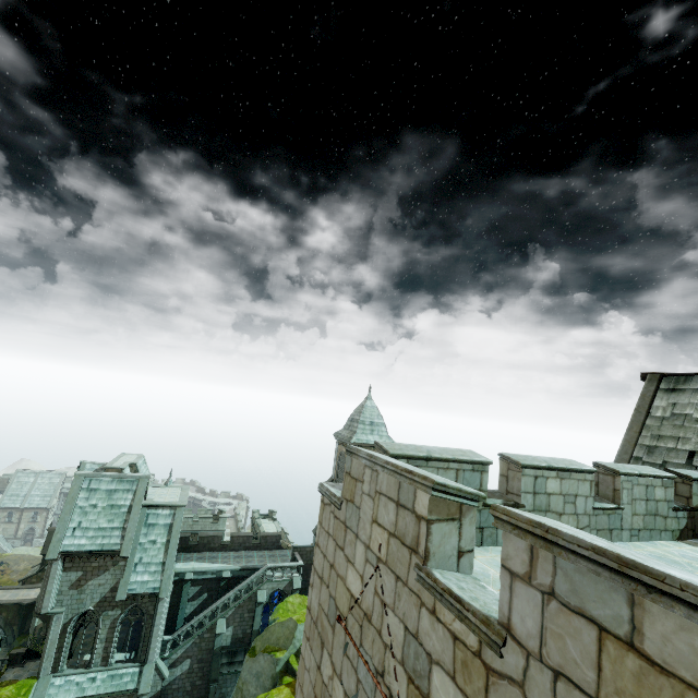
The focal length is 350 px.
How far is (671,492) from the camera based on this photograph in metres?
9.31

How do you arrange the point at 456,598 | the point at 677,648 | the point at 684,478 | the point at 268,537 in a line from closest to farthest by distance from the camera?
the point at 677,648 → the point at 456,598 → the point at 684,478 → the point at 268,537

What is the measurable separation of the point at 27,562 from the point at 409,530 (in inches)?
3646

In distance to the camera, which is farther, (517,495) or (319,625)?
(517,495)

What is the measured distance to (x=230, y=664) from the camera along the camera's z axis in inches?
1185

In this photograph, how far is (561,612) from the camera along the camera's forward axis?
7.11ft

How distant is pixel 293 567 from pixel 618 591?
3808 cm

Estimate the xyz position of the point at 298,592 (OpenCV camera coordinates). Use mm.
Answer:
(-4845, 23289, 33344)

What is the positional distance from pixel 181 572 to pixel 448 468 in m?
35.7

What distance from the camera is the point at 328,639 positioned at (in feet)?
16.6

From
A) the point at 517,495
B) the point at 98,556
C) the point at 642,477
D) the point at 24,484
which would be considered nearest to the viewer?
the point at 517,495

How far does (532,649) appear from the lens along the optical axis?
2.28 meters

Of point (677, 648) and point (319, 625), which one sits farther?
point (319, 625)

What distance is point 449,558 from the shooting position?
139 inches

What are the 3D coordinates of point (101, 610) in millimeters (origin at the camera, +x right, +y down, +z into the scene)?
(-19443, 20559, 27469)

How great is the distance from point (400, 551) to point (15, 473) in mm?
100654

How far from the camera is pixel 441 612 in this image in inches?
122

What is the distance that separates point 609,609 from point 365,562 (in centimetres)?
310

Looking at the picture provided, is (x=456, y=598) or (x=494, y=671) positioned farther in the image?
(x=456, y=598)

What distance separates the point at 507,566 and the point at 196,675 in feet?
133

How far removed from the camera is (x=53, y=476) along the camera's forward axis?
245ft

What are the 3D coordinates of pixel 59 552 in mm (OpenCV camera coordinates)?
(-21922, 15399, 26422)

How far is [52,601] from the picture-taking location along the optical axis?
1033 inches
